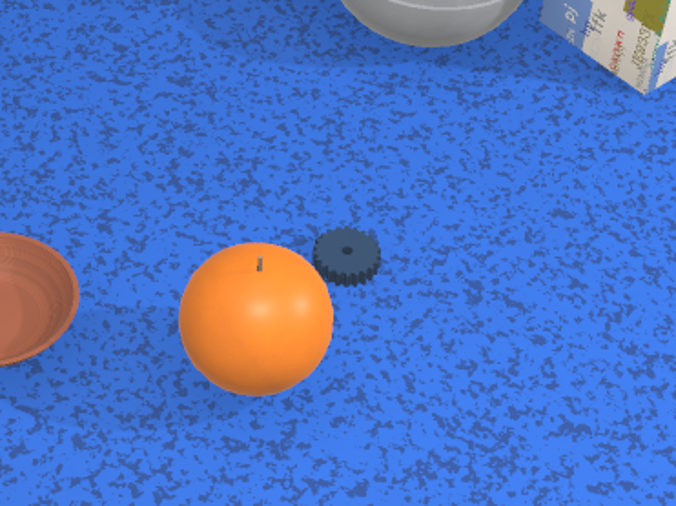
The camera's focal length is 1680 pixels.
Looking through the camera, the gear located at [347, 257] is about 95.7 cm away.
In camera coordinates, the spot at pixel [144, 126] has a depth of 103.4 cm.
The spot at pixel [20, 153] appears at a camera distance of 100.9 cm.
